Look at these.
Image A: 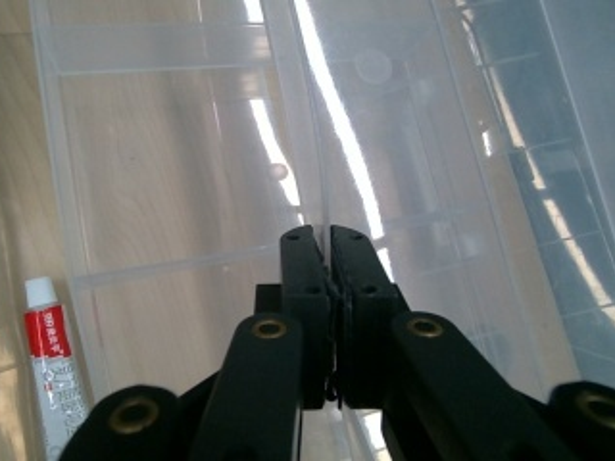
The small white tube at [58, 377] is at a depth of 0.220 m.
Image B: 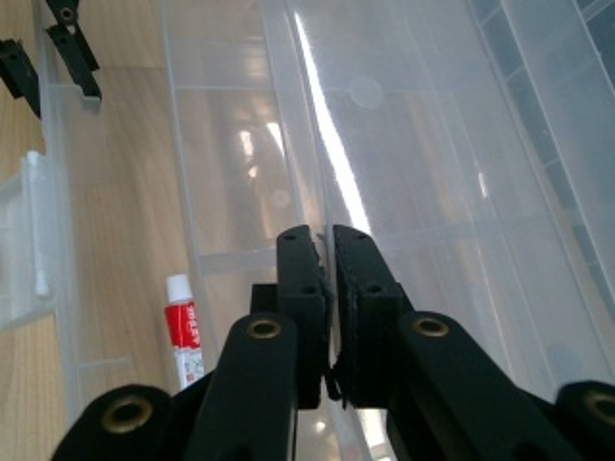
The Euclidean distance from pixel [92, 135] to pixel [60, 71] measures 0.085 m.
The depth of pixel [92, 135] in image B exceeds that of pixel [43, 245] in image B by 0.120 m.
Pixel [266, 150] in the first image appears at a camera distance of 0.306 m.
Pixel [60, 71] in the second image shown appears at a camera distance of 0.198 m.
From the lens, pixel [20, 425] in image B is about 0.213 m away.
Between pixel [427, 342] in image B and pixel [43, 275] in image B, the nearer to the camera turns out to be pixel [427, 342] in image B.
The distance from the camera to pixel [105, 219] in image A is 0.262 m.
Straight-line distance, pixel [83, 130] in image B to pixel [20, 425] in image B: 0.184 m.
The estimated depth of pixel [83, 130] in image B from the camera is 0.276 m.
